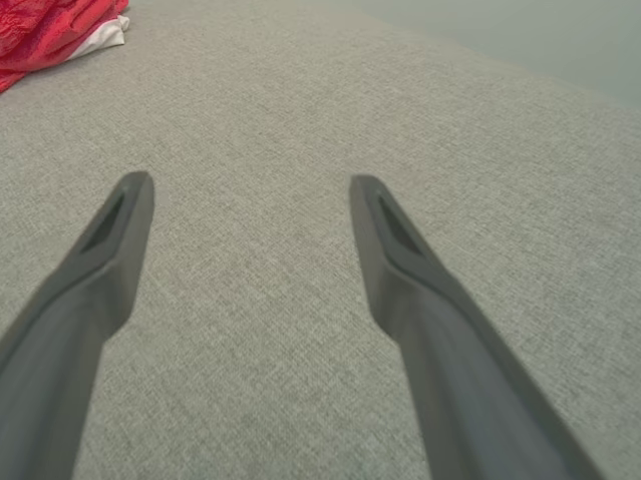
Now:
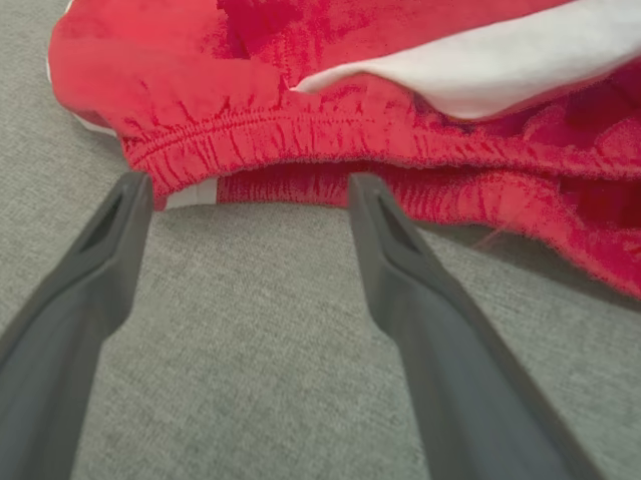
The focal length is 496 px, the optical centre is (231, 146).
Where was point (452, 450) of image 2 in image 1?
on the gripper
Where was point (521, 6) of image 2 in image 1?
out of view
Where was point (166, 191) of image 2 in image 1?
hidden
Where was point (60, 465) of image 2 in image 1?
on the gripper
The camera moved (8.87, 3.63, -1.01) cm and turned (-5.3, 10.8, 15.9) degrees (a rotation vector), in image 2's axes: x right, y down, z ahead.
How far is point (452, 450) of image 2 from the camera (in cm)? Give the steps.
In image 1: it moves with the camera, so can't triangulate
Depth by eye ≈ 6.2 cm
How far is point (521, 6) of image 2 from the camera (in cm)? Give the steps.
In image 1: out of view, so can't triangulate
Depth by eye ≈ 15.0 cm
